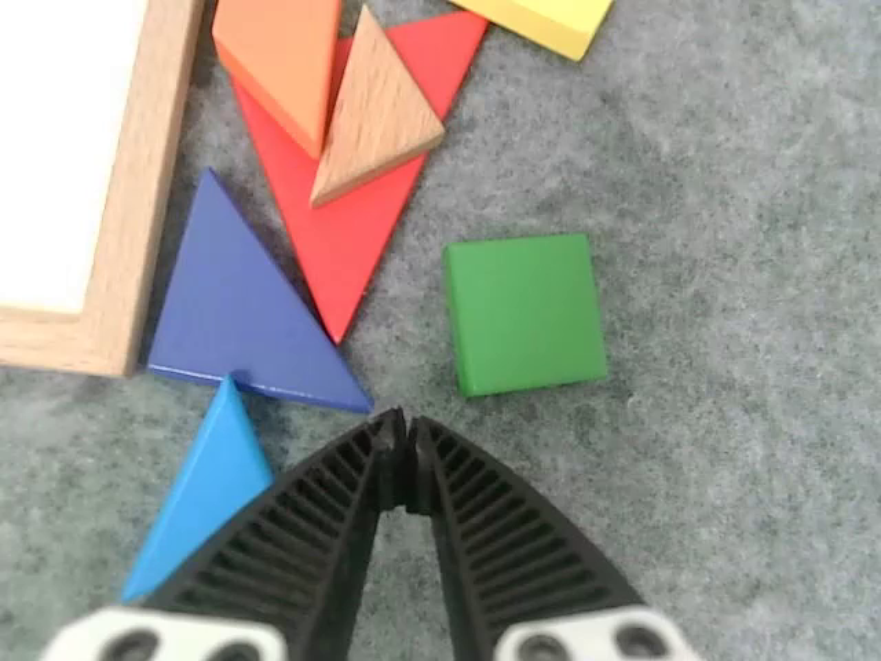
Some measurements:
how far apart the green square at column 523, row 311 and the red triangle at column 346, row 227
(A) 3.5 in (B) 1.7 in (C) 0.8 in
(B)
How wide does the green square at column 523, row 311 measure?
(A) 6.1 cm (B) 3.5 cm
(B)
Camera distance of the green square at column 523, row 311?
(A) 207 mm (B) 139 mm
(B)
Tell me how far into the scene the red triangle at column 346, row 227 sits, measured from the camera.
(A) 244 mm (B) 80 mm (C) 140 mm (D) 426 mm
(C)
